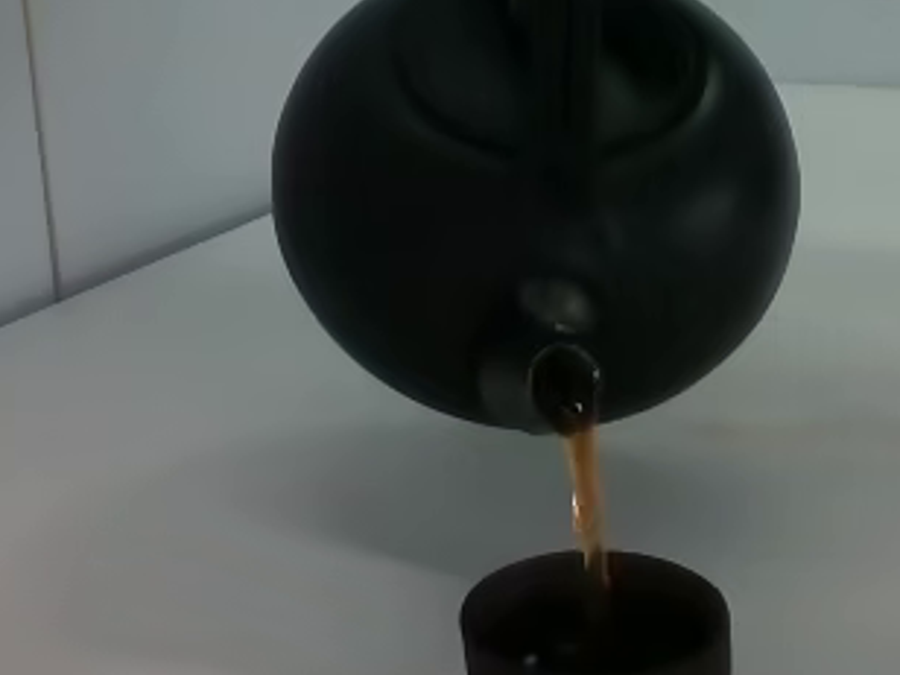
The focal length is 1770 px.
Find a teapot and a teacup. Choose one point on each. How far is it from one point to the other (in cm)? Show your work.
Teapot: at (536, 188), depth ≈ 36.3 cm
Teacup: at (597, 664), depth ≈ 35.5 cm
Gap in the image plane ≈ 9.5 cm
Depth gap = 36.3 - 35.5 = 0.8 cm
Straight-line distance = √(gap in the image plane² + depth gap²) = √(9.5² + 0.8²) = 9.5 cm
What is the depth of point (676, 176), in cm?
36.8
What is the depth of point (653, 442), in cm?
48.8
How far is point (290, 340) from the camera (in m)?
0.60
